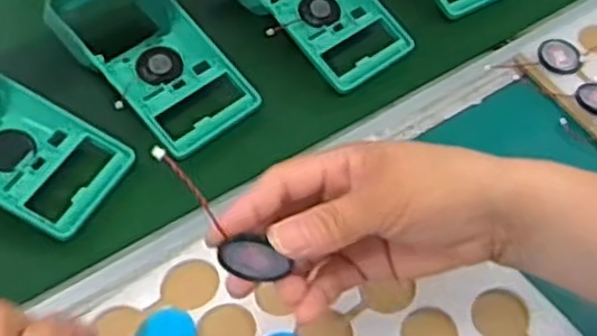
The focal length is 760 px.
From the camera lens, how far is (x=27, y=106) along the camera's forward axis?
0.60m

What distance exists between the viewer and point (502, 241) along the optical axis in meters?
0.36

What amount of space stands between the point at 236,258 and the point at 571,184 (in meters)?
0.16

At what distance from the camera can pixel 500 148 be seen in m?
0.56

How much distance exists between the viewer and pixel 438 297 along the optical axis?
0.47 meters

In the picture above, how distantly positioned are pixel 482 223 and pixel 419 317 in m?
0.12

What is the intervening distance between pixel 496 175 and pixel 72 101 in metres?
0.42

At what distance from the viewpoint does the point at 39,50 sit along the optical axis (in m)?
0.70

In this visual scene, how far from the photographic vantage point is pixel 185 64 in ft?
2.06

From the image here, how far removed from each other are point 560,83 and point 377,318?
9.81 inches

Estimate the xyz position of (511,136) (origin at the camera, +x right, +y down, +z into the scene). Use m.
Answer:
(0.161, -0.024, 0.558)

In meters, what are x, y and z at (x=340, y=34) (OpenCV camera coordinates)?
(0.036, -0.111, 0.632)

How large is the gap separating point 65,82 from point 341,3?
0.24 metres

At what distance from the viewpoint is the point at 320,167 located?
1.225ft

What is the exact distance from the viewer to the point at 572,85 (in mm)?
568

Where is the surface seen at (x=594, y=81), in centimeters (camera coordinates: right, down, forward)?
(23.2, -6.8, 57.0)

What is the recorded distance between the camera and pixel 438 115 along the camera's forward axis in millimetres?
587
